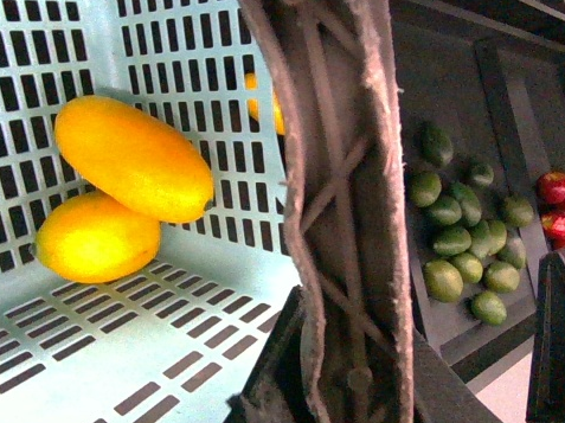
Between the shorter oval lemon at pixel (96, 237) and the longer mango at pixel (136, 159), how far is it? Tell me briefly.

The distance is about 5.4 centimeters.

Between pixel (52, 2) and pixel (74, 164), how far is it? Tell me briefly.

The distance is about 10.7 centimeters.

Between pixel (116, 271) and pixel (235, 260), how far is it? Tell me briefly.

The distance is about 7.6 centimeters.

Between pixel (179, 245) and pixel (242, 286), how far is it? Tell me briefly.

The distance is about 6.6 centimeters.

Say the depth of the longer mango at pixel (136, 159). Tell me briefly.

28.0 centimeters.

